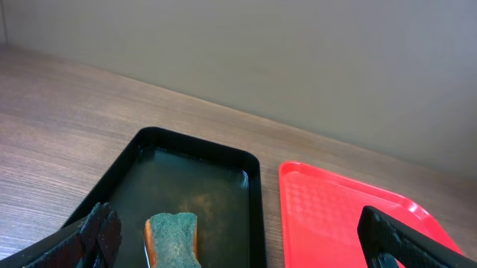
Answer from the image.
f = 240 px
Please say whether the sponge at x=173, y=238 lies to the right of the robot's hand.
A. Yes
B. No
B
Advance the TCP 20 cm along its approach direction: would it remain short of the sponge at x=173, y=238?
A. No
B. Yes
A
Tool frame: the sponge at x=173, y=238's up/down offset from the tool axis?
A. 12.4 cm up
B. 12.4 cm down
B
